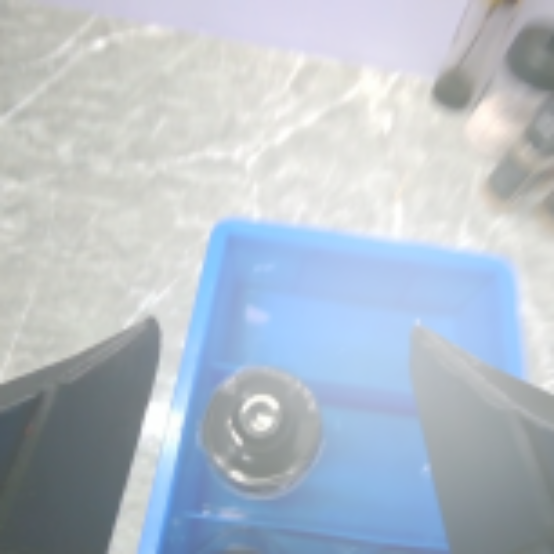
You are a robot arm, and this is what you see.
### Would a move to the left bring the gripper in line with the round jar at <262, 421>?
yes

